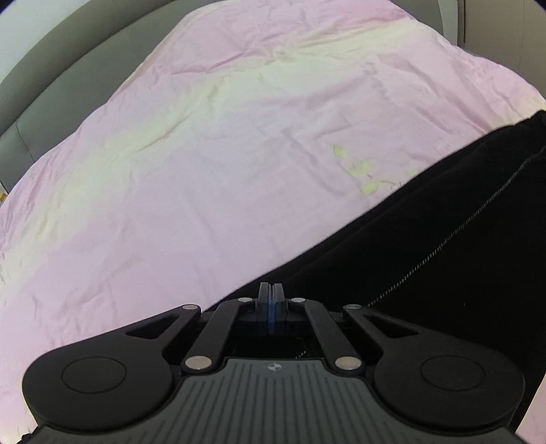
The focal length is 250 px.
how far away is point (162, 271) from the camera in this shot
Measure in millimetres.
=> 252 mm
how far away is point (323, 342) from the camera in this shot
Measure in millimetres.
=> 72 mm
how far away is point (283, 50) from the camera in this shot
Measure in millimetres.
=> 494 mm
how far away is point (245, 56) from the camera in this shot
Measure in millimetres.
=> 517 mm
